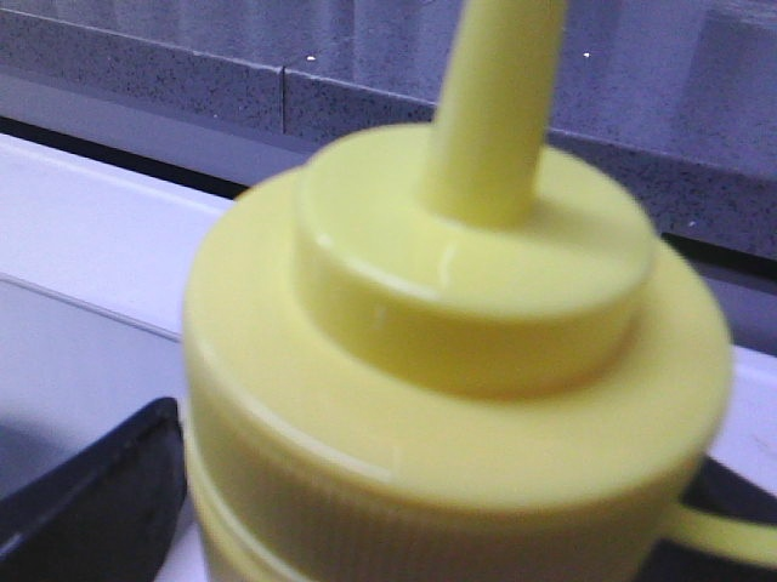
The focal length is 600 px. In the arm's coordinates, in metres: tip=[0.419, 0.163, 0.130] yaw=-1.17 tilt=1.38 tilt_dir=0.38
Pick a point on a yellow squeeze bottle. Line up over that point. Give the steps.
Yellow squeeze bottle: at (459, 369)
Spot straight below the gripper: below the image
Error right in the image ≈ 0.000 m
Error up in the image ≈ -0.040 m, ignoring height (the point only appears above the landing spot because of the viewpoint)
Image right, in the arm's axes = (cos(yaw), sin(yaw)) = (cos(-1.17), sin(-1.17)) = (0.390, -0.921)
Image up, in the arm's axes = (-sin(yaw), cos(yaw)) = (0.921, 0.390)
Move = error right × image right + error up × image up = 0.000 × (0.390, -0.921) + (-0.040) × (0.921, 0.390) = (-0.037, -0.016) m
Target = tip + move = (0.419, 0.163) + (-0.037, -0.016) = (0.382, 0.147) m
Distance to move = √((-0.037)² + (-0.016)²) = 0.040 m
Lined up before moving (within 0.02 m)? 0.040 ≥ 0.02, so no
